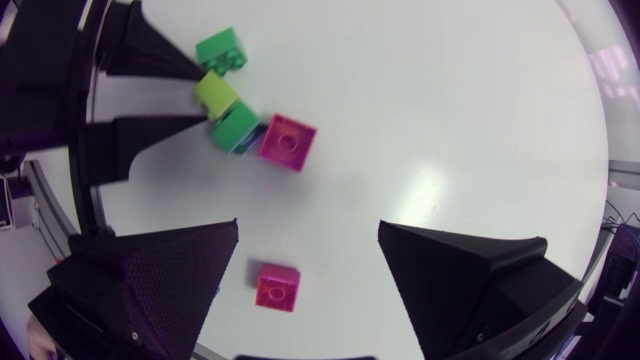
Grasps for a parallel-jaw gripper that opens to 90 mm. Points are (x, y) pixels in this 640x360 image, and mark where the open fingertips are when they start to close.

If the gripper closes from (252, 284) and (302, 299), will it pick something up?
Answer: Yes

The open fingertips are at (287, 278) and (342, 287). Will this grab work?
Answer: No

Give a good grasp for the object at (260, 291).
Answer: [[248, 276], [310, 289]]

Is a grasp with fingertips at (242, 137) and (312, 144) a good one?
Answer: No

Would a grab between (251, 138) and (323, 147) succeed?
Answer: No

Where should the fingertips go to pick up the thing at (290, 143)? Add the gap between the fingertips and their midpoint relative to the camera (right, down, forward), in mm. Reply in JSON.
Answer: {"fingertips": [[266, 183], [314, 104]], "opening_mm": 69, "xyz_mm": [-15, -18, 166]}

